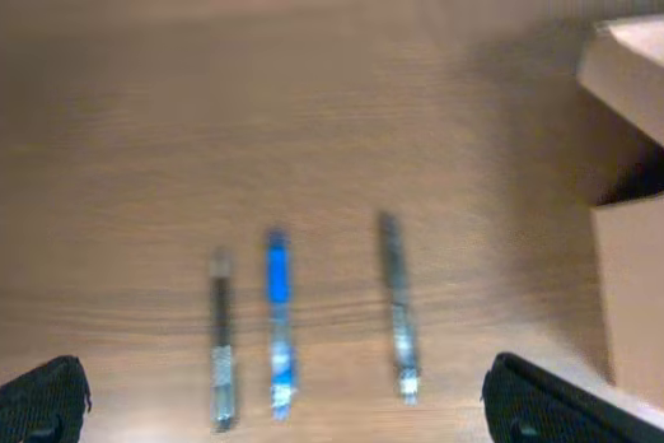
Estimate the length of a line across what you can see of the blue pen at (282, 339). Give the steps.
Real size ≈ 14.6 cm
Endpoints: (278, 229), (285, 417)
Size in pixels = sqrt((285 - 278)^2 + (417 - 229)^2) = 188 px
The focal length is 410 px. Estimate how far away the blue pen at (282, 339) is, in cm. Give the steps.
Depth = focal length * real size / size in pixels = 410 * 14.6 / 188 = 31.8 cm
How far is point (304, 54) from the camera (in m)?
0.343
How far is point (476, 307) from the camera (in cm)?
31.4
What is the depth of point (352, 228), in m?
0.327
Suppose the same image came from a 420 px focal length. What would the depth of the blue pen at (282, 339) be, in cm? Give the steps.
Depth = focal length * real size / size in pixels = 420 * 14.6 / 188 = 32.6 cm
